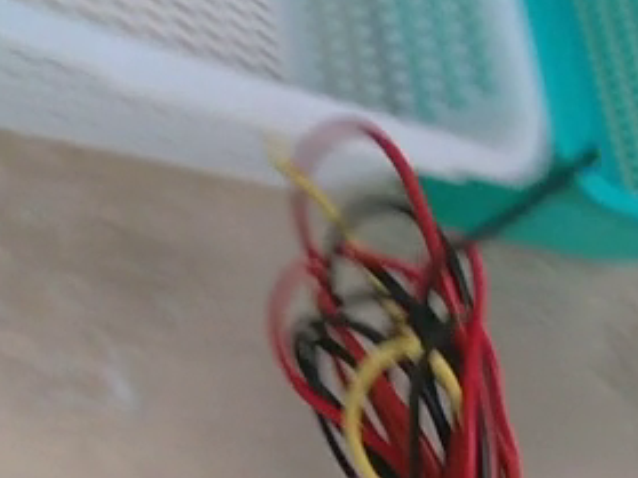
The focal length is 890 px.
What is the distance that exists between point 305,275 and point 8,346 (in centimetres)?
14.8

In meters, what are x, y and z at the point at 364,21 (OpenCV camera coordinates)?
(0.020, -0.099, 0.427)

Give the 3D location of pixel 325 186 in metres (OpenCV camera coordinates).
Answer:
(0.002, -0.022, 0.400)

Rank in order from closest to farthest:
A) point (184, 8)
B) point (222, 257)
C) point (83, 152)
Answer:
point (83, 152) < point (222, 257) < point (184, 8)

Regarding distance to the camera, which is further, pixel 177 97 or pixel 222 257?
pixel 222 257

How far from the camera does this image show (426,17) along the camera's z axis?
1.341 feet

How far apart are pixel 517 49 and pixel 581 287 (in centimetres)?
22.2

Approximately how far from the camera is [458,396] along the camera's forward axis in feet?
0.69

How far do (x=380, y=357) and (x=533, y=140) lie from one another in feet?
0.57

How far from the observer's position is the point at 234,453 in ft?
1.11

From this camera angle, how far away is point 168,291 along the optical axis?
13.67 inches

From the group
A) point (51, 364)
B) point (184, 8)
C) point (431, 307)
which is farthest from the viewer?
point (184, 8)

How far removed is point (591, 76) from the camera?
641 millimetres

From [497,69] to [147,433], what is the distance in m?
0.20

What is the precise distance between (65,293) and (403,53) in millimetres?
189

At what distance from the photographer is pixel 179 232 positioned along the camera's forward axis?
0.36 meters

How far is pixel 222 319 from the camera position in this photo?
1.184ft

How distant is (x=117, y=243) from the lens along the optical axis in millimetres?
340

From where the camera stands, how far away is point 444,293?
220 millimetres

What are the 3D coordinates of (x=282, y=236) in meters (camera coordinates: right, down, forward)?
(-0.017, 0.000, 0.402)

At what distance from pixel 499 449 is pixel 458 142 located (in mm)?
139

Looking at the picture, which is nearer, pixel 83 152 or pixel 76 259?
pixel 76 259

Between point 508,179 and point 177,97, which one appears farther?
point 508,179
